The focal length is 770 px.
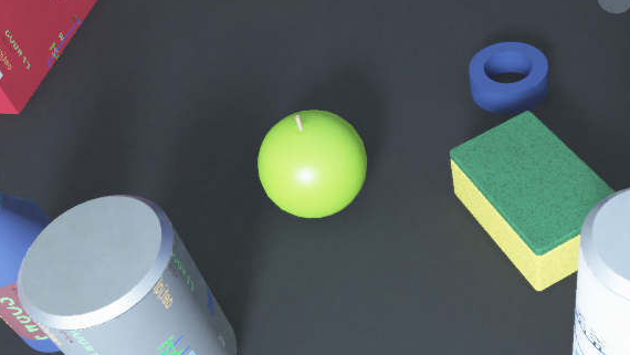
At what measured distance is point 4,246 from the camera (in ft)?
1.312

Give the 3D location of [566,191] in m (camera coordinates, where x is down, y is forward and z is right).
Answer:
(0.008, 0.405, 0.134)

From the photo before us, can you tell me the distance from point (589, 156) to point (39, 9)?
44.4cm

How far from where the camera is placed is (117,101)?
1.976 ft

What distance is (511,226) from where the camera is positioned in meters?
0.403

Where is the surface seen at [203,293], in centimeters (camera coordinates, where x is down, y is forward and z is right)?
(5.7, 38.6, -5.5)

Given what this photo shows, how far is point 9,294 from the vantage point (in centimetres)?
41.5

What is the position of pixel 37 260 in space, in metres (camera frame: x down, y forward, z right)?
(0.038, 0.359, -0.127)

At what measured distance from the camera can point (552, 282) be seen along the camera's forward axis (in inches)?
16.23

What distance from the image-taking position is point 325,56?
0.584 meters

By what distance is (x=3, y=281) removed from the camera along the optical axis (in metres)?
0.407

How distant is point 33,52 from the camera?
0.628 metres

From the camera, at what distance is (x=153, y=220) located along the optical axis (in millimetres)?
360
